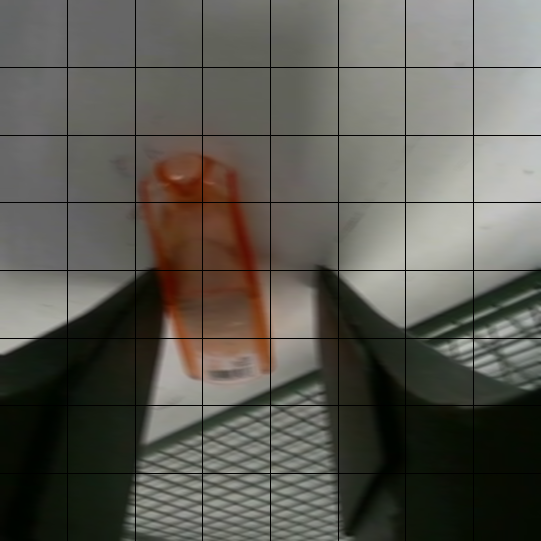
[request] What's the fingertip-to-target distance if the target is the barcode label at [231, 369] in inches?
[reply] 1.0 inches
